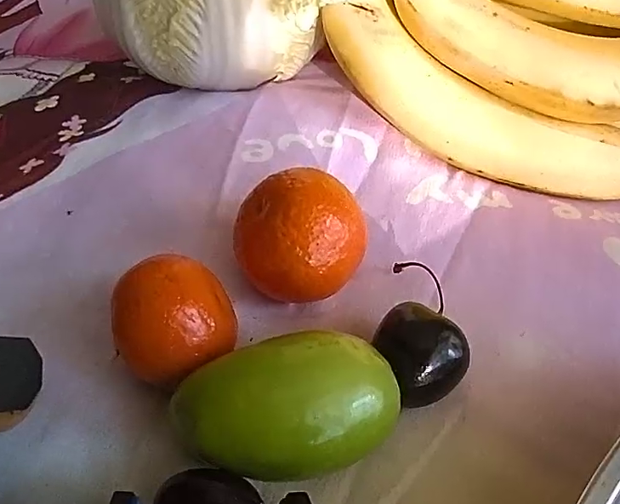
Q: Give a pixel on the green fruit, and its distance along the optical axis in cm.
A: <285, 408>, 11 cm
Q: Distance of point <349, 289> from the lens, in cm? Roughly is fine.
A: 17
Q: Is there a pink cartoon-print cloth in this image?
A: Yes
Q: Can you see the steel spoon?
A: No
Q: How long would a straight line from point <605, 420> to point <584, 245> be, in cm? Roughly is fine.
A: 7
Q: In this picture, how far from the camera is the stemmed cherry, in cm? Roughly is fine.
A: 13
